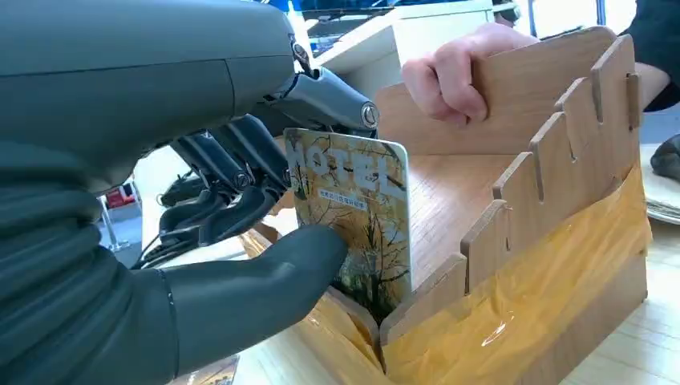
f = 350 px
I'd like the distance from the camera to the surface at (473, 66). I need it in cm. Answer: That's 13.7 centimetres.
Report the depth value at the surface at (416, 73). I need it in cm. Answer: I'd estimate 15.4 centimetres.
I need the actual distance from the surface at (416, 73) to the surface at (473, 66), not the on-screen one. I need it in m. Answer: It's about 0.026 metres.
